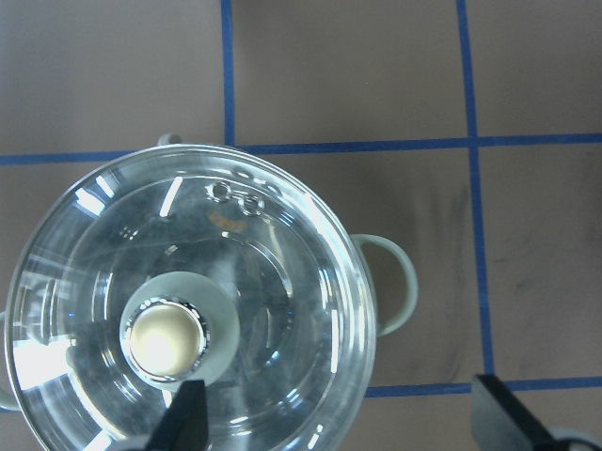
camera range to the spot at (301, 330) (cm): 33.0
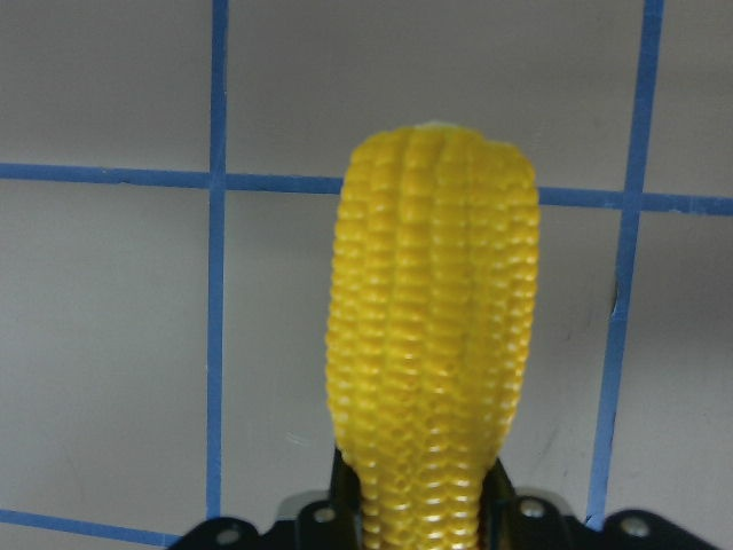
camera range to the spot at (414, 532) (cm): 12.5
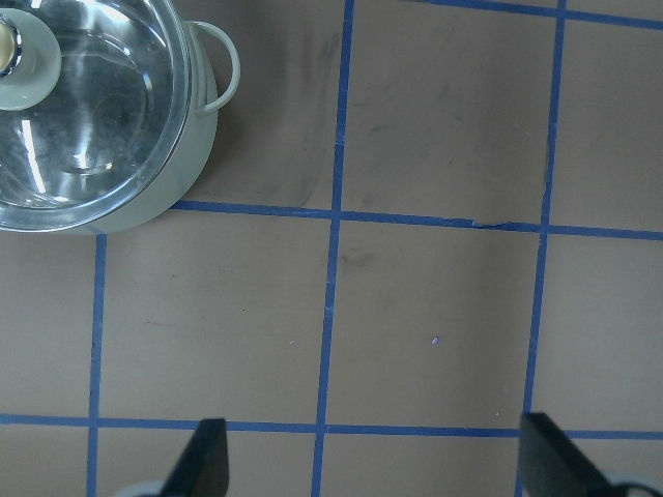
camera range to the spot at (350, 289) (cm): 52.5
